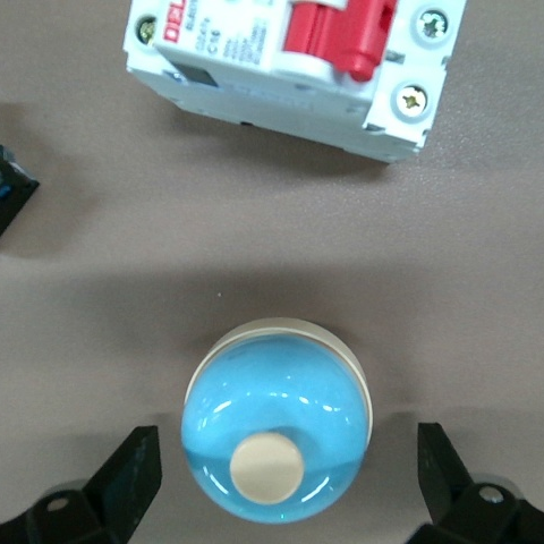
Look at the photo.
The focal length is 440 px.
For a straight-on approach to the breaker located at (346, 74), what lateral and vertical repositioning does the gripper need first? In cm, please. Roughly is fine. Say it as you would aloud. Answer: right by two centimetres and up by eleven centimetres
